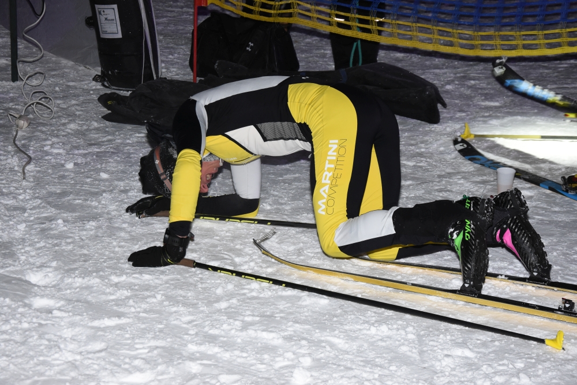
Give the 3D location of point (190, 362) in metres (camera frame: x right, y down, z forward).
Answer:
(-0.40, 0.69, 4.58)

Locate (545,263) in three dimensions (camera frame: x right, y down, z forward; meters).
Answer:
(1.19, 0.33, 5.17)

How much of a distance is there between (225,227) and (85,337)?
2282mm

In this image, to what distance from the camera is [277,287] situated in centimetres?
568

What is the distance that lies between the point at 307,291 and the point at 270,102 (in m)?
0.98

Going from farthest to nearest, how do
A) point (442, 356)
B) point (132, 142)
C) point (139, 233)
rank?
point (132, 142), point (139, 233), point (442, 356)

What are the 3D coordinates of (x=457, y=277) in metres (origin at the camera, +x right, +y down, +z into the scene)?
(0.87, 0.44, 5.77)

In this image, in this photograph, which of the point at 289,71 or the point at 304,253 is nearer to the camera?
the point at 304,253

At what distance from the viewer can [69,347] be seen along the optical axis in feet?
15.5

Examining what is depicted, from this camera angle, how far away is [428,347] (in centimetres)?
474

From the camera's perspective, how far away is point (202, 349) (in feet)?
15.6

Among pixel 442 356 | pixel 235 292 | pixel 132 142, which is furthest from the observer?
pixel 132 142

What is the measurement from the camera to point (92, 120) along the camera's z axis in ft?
33.6

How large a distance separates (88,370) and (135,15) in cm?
676

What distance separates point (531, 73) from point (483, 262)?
7.69 metres

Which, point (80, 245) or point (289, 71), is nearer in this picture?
point (80, 245)

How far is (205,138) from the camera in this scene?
17.8 ft

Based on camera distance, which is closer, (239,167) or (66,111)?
(239,167)

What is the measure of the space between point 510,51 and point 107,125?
3.64 m

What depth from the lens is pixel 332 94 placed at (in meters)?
5.59

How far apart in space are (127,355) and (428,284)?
1756 mm

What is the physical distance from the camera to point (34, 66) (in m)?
12.3

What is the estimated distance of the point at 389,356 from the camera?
4.67 metres
